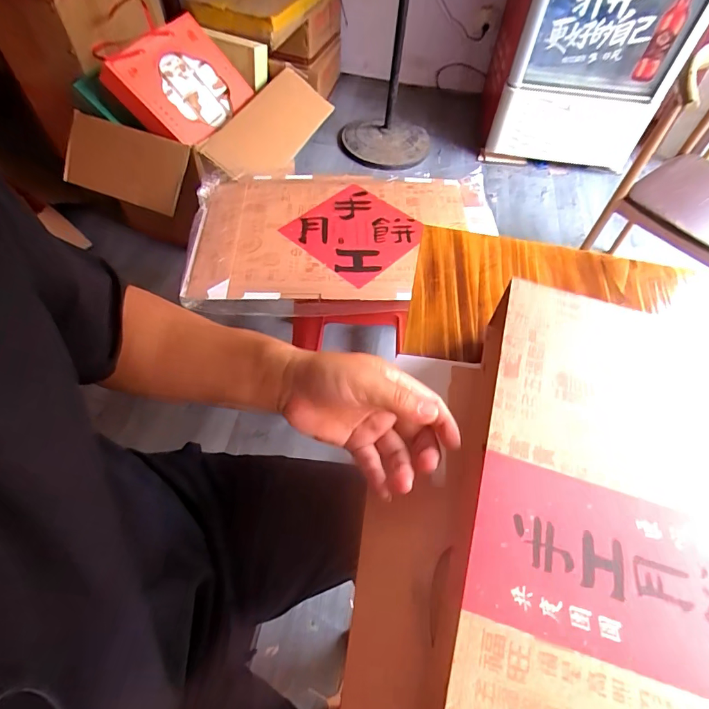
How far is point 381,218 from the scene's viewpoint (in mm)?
874

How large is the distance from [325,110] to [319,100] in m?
0.03

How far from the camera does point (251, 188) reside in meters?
0.94

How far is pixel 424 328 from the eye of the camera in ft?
1.60

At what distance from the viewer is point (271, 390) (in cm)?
34.2

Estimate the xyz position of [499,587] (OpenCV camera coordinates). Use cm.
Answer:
(8.8, 14.1, 26.0)

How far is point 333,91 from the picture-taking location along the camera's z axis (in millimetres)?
2231

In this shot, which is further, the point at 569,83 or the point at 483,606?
the point at 569,83

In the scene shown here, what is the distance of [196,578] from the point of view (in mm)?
386

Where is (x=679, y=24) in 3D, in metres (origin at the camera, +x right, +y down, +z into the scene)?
(1.474, -1.494, 1.950)

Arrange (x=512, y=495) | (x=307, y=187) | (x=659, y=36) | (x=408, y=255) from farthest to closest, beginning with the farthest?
(x=659, y=36)
(x=307, y=187)
(x=408, y=255)
(x=512, y=495)

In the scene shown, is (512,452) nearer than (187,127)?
Yes

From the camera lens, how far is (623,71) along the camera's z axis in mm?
2065

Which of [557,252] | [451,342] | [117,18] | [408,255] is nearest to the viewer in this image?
[451,342]

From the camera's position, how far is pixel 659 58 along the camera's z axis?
1.95 meters

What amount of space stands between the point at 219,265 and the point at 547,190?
1657 millimetres

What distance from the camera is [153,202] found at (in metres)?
1.18

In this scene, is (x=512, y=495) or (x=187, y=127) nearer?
(x=512, y=495)

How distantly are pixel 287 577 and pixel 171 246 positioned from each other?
128.2 centimetres

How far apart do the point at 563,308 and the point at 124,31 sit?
51.99 inches

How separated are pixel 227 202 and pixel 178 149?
35.3cm

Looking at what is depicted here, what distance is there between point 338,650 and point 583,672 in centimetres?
77.2

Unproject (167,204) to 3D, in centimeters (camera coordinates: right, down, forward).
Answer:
(-50.6, -40.5, 116.2)
